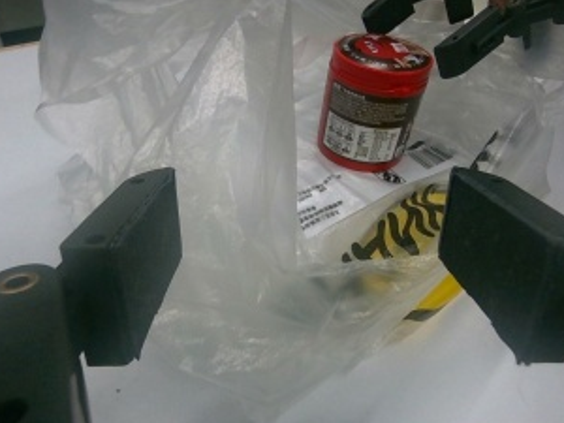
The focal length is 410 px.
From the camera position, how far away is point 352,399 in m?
0.172

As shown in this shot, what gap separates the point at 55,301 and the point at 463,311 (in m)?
0.201

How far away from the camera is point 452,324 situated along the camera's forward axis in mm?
206

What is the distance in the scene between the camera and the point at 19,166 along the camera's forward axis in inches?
10.27

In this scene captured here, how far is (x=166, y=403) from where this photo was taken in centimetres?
16.3

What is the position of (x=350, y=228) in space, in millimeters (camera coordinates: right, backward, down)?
(31, -187, 8)

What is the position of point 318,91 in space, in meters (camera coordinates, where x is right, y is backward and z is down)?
(0.032, -0.356, -0.106)

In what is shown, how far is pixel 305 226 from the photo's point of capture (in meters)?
0.242

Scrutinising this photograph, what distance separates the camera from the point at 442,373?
185 mm

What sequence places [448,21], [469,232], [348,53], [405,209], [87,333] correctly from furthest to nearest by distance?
[448,21] → [348,53] → [405,209] → [469,232] → [87,333]

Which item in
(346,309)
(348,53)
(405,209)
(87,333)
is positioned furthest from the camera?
(348,53)

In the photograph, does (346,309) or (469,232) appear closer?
(469,232)

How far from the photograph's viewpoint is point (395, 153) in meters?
0.282

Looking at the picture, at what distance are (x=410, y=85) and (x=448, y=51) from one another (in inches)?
1.09

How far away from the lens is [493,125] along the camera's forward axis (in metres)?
0.302

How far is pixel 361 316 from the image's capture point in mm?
164

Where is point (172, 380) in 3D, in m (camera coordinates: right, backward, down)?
(-0.046, -0.170, 0.070)

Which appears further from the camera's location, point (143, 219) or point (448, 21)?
point (448, 21)

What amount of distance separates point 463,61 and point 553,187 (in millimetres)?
149

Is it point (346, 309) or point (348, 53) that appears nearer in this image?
point (346, 309)

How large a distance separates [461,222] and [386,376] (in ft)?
0.350

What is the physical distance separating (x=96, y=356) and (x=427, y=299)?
6.03 inches

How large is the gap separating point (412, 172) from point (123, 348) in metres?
0.254
